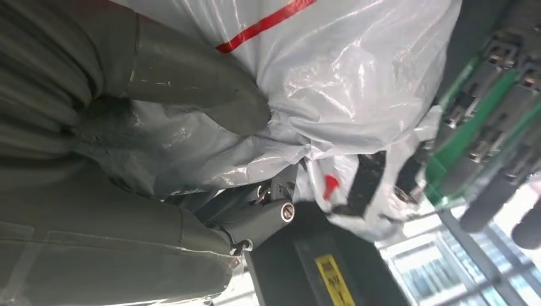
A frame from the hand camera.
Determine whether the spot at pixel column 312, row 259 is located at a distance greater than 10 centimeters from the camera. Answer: Yes.
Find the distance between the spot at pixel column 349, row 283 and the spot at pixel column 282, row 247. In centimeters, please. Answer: 7.3 centimeters.
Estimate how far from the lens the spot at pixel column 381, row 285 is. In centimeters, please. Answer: 26.5 centimeters.
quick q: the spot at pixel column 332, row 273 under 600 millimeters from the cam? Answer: Yes.
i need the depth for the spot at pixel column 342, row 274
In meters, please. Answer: 0.269 meters.
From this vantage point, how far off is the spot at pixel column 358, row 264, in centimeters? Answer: 27.8 centimeters.
